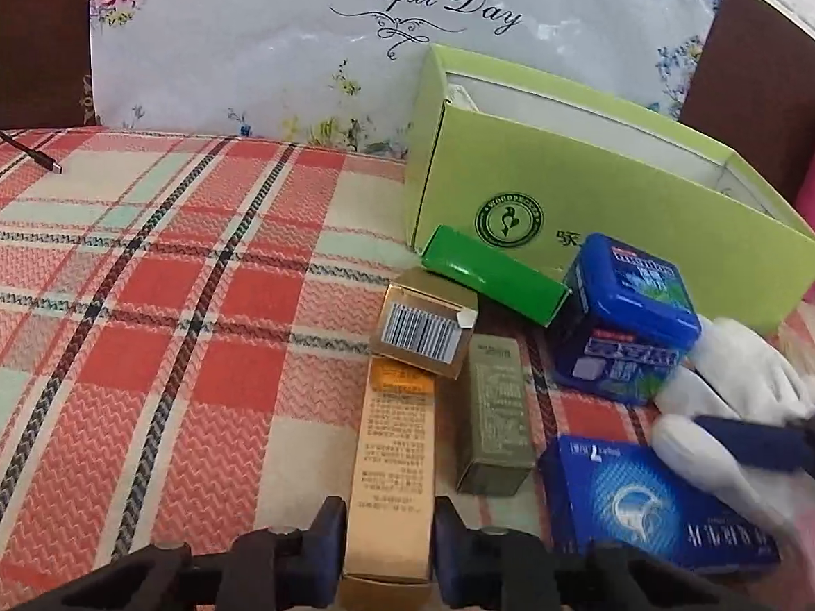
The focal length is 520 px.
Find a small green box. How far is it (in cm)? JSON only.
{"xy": [496, 457], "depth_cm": 16.8}
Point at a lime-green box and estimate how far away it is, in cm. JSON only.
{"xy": [527, 160], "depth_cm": 22.8}
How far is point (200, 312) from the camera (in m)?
0.217
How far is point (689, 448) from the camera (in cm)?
17.1
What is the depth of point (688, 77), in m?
0.313
